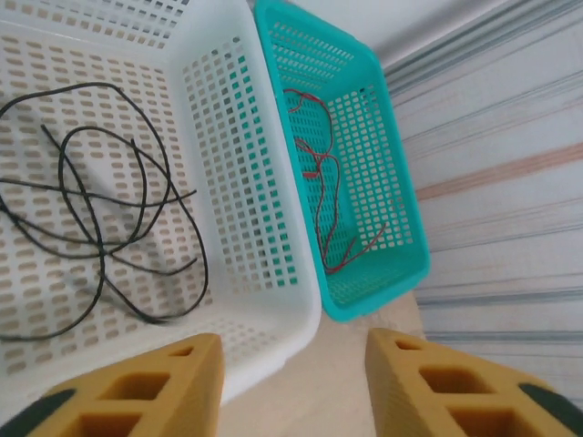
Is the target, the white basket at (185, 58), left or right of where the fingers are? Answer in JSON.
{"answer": "left"}
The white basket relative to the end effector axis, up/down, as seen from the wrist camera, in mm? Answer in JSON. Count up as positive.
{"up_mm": 58}
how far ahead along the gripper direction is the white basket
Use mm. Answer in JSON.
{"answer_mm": 336}
